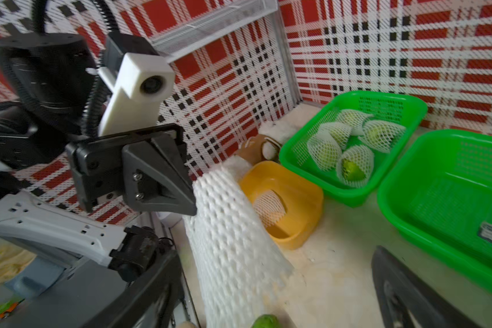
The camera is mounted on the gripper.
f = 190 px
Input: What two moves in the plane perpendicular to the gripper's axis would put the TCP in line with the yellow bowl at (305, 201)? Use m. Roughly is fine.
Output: right 0.09, then down 0.25
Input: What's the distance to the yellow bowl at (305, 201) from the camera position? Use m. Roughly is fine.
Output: 0.51
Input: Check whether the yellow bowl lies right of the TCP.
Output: Yes.
